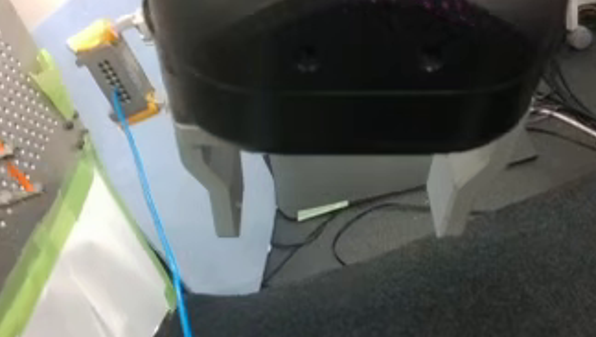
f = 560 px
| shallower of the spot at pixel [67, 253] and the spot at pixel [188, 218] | the spot at pixel [67, 253] |
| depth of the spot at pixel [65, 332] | 57.9 centimetres |
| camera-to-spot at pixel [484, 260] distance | 83.0 centimetres |
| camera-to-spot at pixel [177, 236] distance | 95.5 centimetres |
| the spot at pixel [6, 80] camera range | 60.7 centimetres |
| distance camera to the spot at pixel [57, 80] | 69.5 centimetres |
